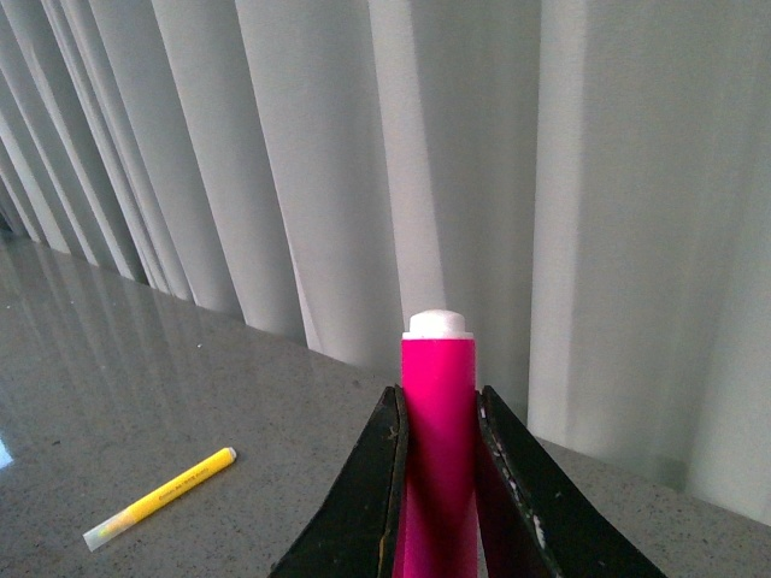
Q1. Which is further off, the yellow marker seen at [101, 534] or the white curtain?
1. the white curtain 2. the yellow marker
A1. 2

